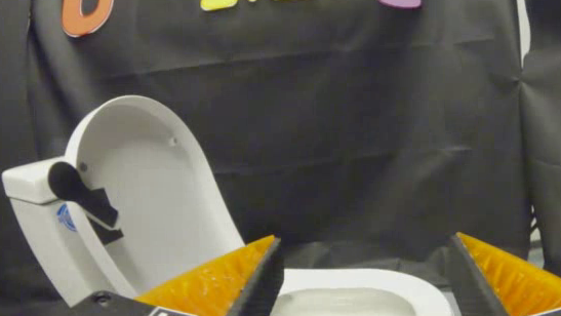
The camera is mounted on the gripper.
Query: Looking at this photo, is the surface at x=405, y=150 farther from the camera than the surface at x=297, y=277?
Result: yes
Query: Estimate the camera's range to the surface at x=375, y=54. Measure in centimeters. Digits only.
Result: 97.5
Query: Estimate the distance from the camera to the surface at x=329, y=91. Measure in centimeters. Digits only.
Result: 104.0
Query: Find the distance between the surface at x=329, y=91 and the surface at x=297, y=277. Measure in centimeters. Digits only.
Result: 68.4
